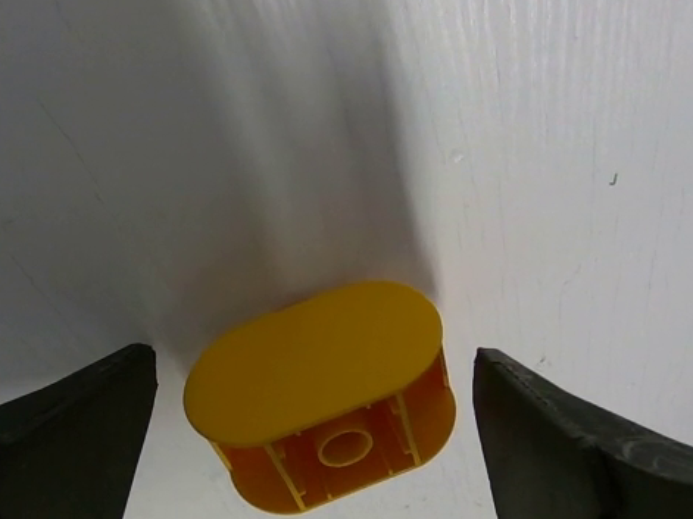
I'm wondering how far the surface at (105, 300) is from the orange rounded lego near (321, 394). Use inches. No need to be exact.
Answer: 2 inches
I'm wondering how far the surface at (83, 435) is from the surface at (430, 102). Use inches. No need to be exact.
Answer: 4 inches
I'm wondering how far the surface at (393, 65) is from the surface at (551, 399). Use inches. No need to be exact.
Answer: 3 inches
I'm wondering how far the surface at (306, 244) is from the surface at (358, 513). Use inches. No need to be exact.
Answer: 5 inches
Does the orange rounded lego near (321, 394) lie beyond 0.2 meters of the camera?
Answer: no
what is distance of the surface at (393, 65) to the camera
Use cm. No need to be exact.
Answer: 13 centimeters
